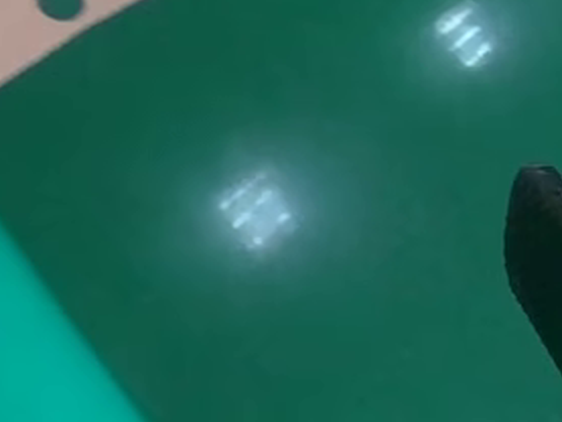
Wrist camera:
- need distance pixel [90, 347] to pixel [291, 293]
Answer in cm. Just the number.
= 13.5
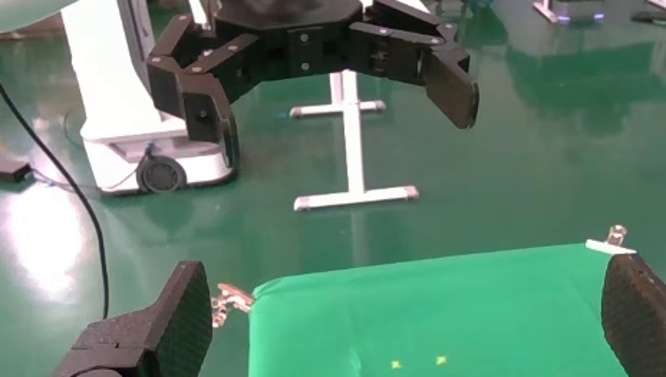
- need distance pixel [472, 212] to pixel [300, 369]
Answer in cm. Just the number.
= 52.6
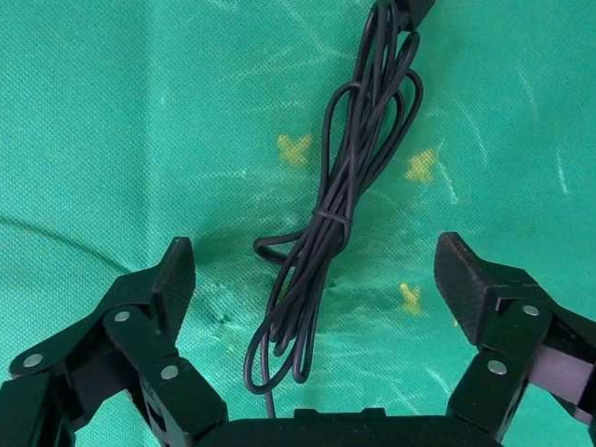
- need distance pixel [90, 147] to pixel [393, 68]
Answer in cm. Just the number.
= 12.0
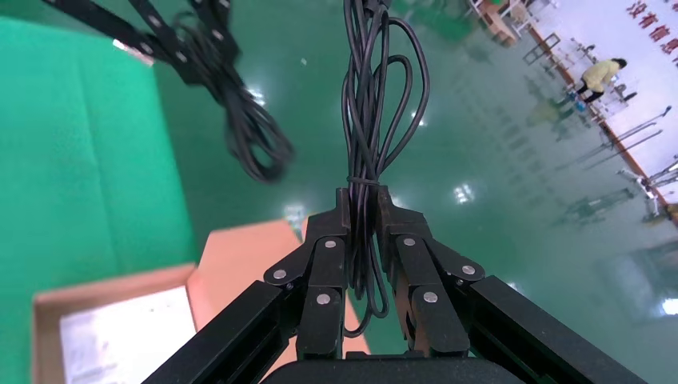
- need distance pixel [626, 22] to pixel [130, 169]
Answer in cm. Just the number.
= 370.4
